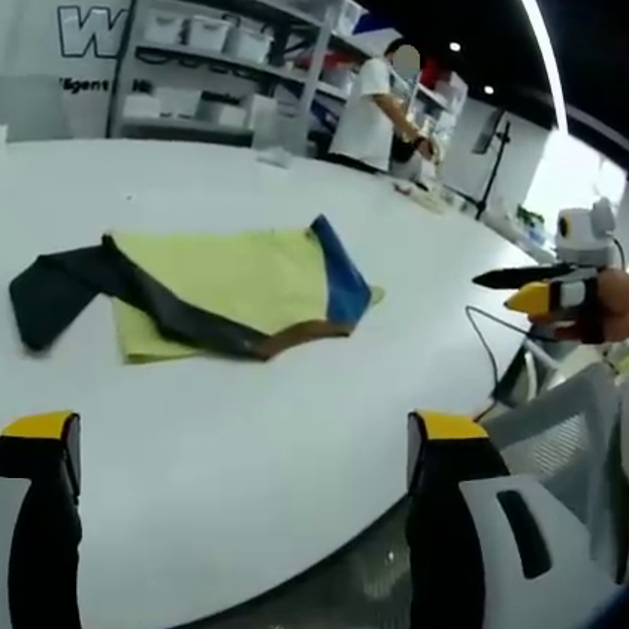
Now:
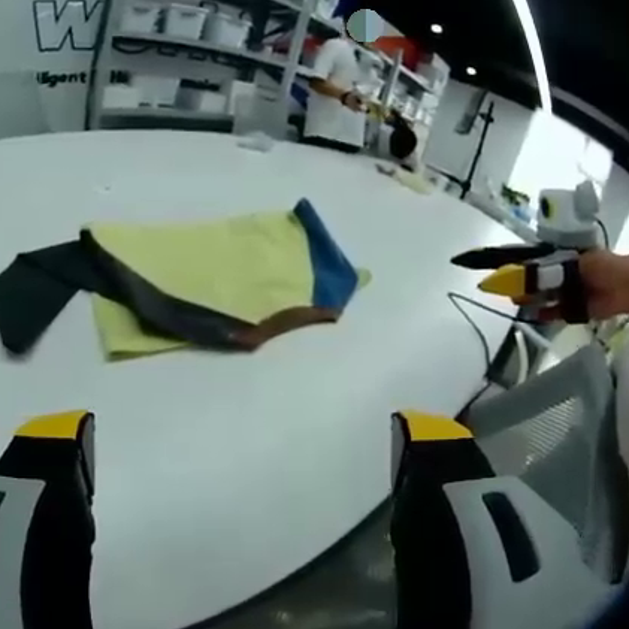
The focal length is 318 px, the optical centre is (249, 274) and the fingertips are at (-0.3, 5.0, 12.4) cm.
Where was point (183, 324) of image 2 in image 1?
[200, 332]
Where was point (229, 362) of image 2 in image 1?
[244, 370]
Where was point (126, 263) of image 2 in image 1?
[146, 270]
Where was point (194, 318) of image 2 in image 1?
[212, 327]
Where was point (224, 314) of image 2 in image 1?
[241, 324]
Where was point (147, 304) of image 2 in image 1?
[165, 310]
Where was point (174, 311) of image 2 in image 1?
[192, 319]
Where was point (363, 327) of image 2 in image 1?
[376, 343]
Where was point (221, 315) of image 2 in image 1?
[238, 325]
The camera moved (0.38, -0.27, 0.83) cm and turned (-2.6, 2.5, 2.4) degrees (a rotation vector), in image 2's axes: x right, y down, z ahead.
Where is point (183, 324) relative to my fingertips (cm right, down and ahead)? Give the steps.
In image 1: (200, 332)
Lens distortion: small
Corrected for the turn = (200, 332) rotated by (2.6, -2.5, -2.4) degrees = (188, 320)
Parallax in x = 188 - 183 = 5 px, too small to triangulate
Depth by eye: about 28.7 cm
Right of the camera: about -6.2 cm
Down from the camera: about 4.6 cm
Offset = (right, down, depth) - fingertips = (-6.2, 4.6, 28.7) - (-0.3, 5.0, 12.4) = (-5.9, -0.4, 16.3) cm
Would the fingertips close on that exact spot? no
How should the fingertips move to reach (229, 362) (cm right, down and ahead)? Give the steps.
In image 1: (244, 370)
Lens distortion: small
Corrected for the turn = (244, 370) rotated by (2.6, -2.5, -2.4) degrees = (234, 355)
Parallax in y = 355 - 362 = -7 px, too small to triangulate
Depth by eye: about 27.3 cm
Right of the camera: about -1.8 cm
Down from the camera: about 7.7 cm
Offset = (right, down, depth) - fingertips = (-1.8, 7.7, 27.3) - (-0.3, 5.0, 12.4) = (-1.5, 2.7, 14.9) cm
Would the fingertips close on that exact spot? no
